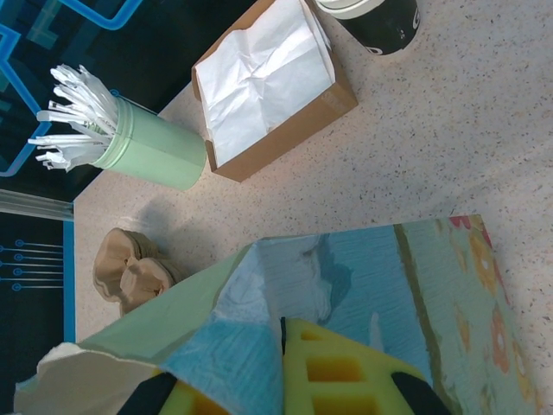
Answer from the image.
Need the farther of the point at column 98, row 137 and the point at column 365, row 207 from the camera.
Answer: point at column 98, row 137
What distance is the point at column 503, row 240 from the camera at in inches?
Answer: 11.6
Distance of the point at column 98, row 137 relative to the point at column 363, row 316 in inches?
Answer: 17.6
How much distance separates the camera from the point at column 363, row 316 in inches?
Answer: 4.9
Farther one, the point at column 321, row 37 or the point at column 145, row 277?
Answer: point at column 145, row 277
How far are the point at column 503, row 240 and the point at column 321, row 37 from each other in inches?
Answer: 12.2
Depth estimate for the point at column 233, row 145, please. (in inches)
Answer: 18.3
